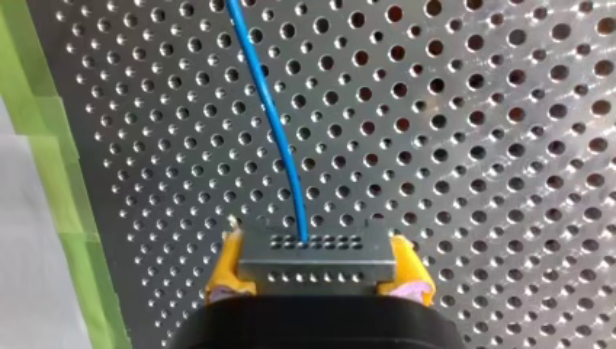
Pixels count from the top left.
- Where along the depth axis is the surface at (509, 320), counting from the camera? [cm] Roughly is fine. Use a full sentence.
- As far as I can tell, the surface at (509, 320) is 29 centimeters from the camera.
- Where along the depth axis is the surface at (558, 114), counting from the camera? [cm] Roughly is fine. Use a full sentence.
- As far as I can tell, the surface at (558, 114) is 24 centimeters from the camera.
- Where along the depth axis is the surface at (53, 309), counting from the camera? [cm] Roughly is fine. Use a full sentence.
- As far as I can tell, the surface at (53, 309) is 40 centimeters from the camera.
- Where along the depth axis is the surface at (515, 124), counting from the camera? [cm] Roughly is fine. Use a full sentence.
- As far as I can tell, the surface at (515, 124) is 24 centimeters from the camera.
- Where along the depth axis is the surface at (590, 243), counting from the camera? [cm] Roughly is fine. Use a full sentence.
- As far as I can tell, the surface at (590, 243) is 26 centimeters from the camera.
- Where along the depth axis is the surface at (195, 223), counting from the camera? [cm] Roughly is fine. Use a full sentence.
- As far as I can tell, the surface at (195, 223) is 32 centimeters from the camera.
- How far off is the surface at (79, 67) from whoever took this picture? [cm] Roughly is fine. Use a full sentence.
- The camera is separated from the surface at (79, 67) by 30 centimeters.
